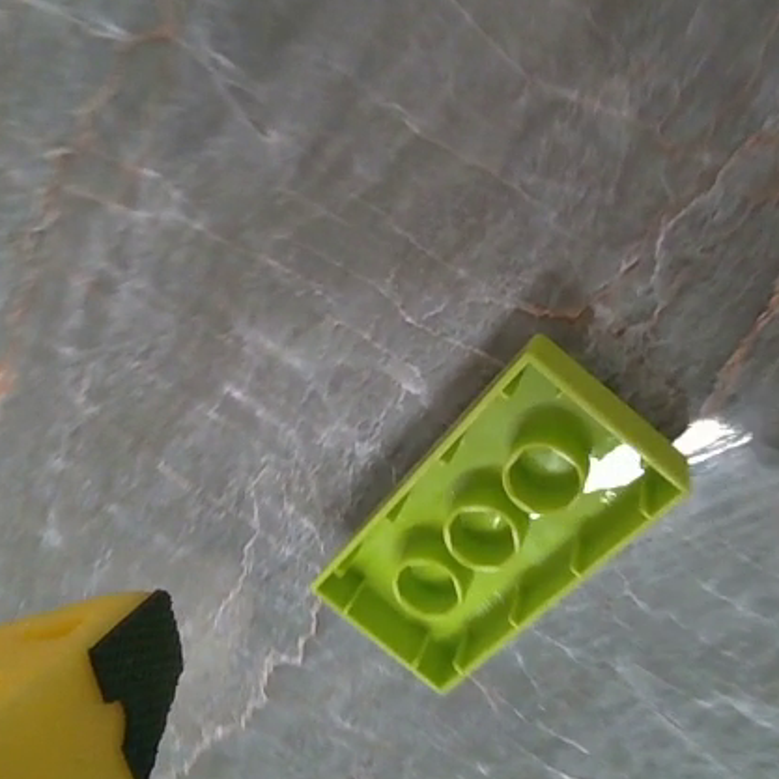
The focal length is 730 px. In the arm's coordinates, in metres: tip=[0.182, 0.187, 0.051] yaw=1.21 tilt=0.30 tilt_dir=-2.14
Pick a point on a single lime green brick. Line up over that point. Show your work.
Single lime green brick: pixel (501, 516)
Spot straight below the gripper: (529, 512)
Offset right in the image ~ -0.005 m
Offset up in the image ~ -0.002 m
Image right, in the arm's axes = (cos(yaw), sin(yaw)) = (cos(1.21), sin(1.21)) = (0.353, 0.936)
Image up, in the arm's axes = (-sin(yaw), cos(yaw)) = (-0.936, 0.353)
Move = offset right * image right + offset up * image up = -0.005 * (0.353, 0.936) + (-0.002) * (-0.936, 0.353) = (0.000, -0.005) m
Target = tip + move = (0.182, 0.187) + (0.000, -0.005) = (0.182, 0.182) m
Length of the move = sqrt(0.000**2 + (-0.005)**2) = 0.005 m
Already lined up (within 0.02 m)? 0.005 < 0.02, so yes
